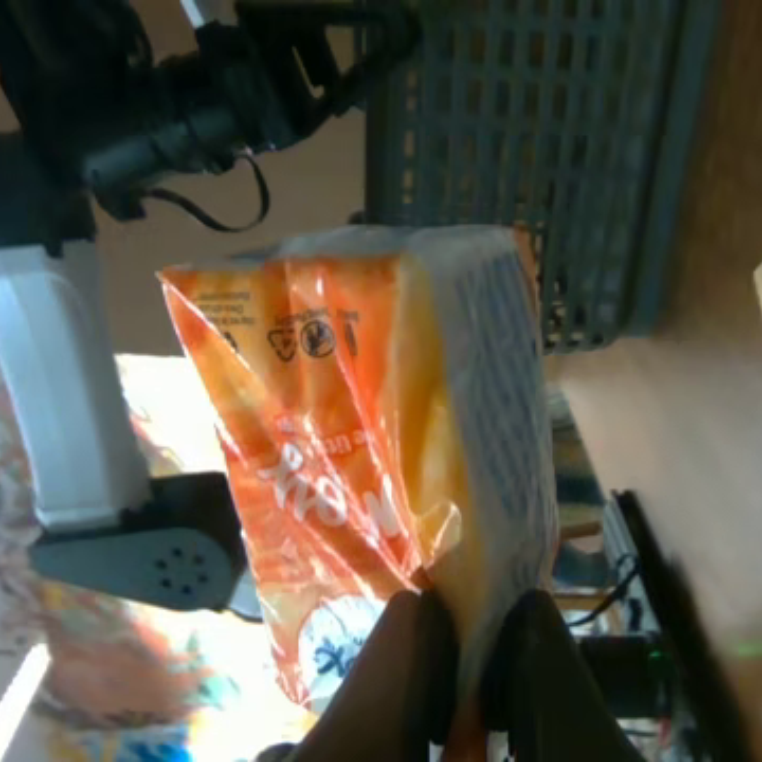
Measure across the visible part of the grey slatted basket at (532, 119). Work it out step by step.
Real size ~ 26.9 cm
Edges: (367, 175), (682, 175)
Apparent size = 682 - 367 = 315 px
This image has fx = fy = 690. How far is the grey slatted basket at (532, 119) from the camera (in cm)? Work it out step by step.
Depth = focal length * real size / apparent size = 690 * 26.9 / 315 = 58.9 cm
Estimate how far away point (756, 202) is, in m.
0.475
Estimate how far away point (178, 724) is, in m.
3.488
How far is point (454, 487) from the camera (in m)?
0.090
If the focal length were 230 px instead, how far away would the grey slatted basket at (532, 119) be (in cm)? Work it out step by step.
Depth = focal length * real size / apparent size = 230 * 26.9 / 315 = 19.6 cm
